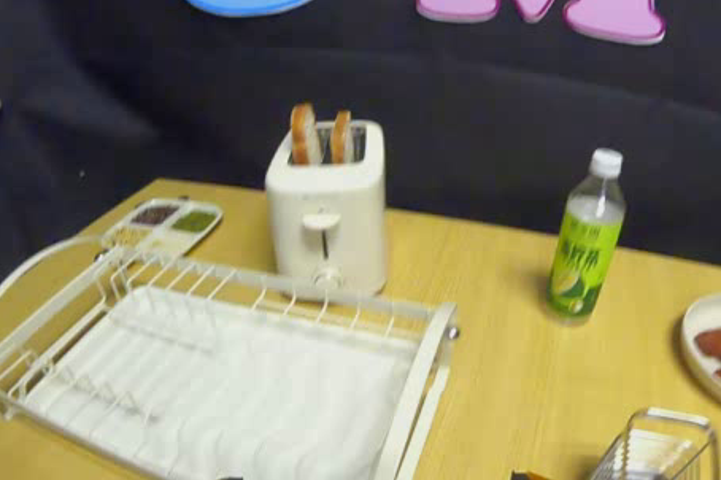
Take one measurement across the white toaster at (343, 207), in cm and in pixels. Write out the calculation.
True span: about 11.3 cm
Edges: (271, 209), (383, 207)
Span in the image = sqrt((383 - 271)^2 + (209 - 207)^2) = 112 px
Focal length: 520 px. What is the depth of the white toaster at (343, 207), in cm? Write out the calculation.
Distance = focal length * true span / span in the image = 520 * 11.3 / 112 = 52.5 cm
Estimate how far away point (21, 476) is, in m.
0.357
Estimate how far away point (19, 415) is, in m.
0.415
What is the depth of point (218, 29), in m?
0.692
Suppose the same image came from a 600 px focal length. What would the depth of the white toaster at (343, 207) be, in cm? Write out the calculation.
Distance = focal length * true span / span in the image = 600 * 11.3 / 112 = 60.5 cm
